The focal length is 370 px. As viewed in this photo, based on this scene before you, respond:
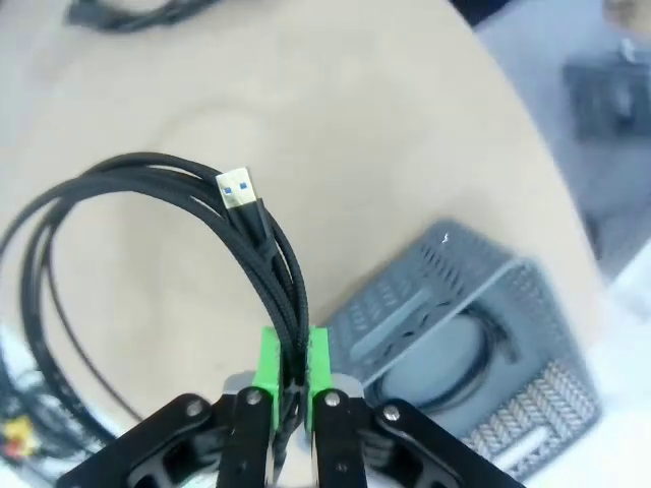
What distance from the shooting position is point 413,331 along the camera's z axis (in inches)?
9.64

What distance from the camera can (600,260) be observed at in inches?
56.32

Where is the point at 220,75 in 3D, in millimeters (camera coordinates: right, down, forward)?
(-86, -144, 272)

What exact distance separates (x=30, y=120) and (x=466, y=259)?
41.1cm

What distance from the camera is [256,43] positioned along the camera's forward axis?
266mm

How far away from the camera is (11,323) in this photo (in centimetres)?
33.3

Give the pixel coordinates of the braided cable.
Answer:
(277, 259)

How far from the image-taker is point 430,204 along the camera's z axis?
0.332 m

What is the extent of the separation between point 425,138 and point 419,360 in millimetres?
237

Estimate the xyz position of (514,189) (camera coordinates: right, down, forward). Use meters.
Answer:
(0.188, -0.062, 0.334)

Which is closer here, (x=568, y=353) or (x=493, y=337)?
(x=568, y=353)

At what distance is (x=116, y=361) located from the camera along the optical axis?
36.3 centimetres

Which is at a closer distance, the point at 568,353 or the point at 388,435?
the point at 388,435

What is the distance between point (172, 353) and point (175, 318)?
0.150 feet

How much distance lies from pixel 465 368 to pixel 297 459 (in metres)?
0.250

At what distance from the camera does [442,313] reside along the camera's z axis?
9.20 inches

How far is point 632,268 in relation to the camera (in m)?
1.387
